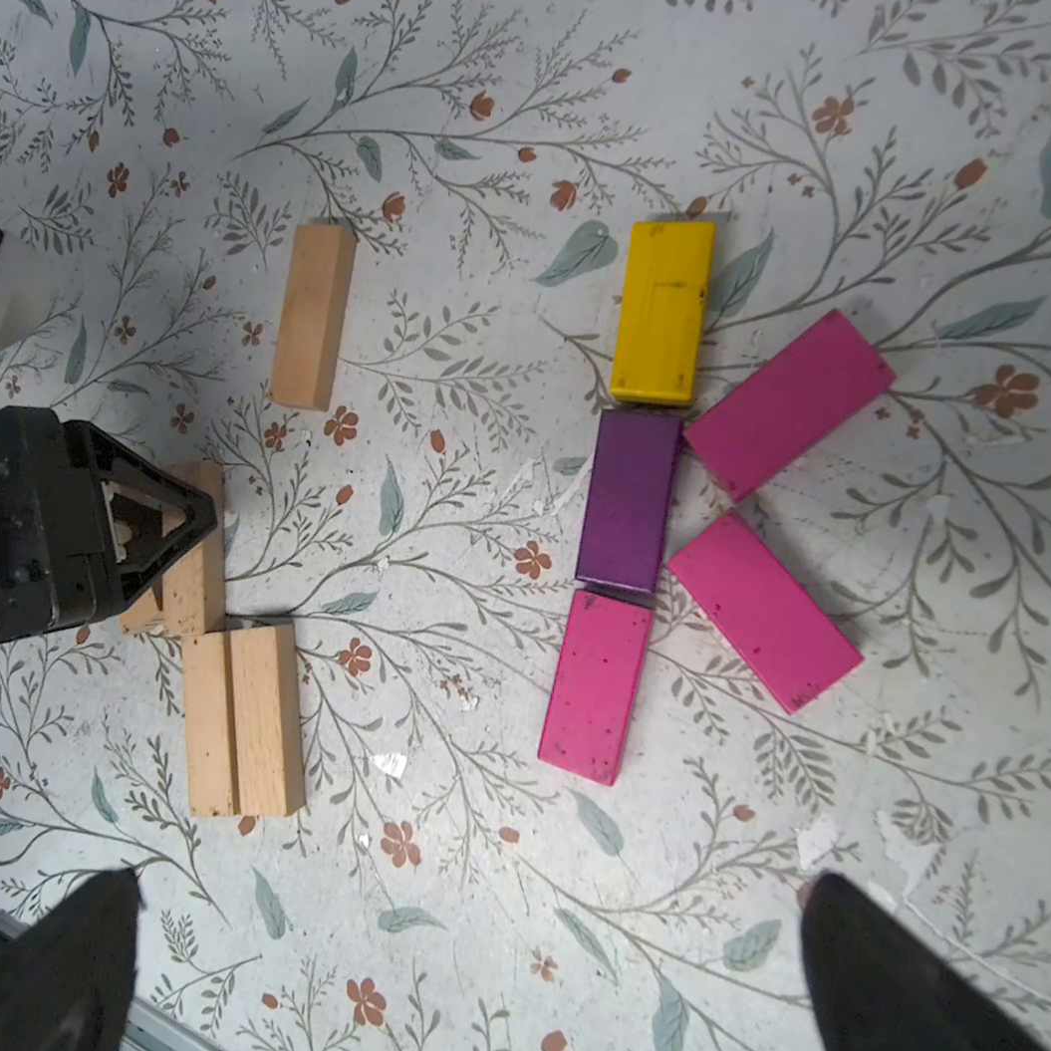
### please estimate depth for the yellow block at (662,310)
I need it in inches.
9.4 in from the camera.

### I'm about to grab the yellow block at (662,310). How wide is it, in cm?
Roughly 2.9 cm.

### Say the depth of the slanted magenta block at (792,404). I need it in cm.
Roughly 22.3 cm from the viewpoint.

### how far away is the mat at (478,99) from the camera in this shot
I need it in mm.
Estimated at 288 mm.

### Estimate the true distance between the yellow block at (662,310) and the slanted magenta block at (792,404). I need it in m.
Just about 0.054 m.

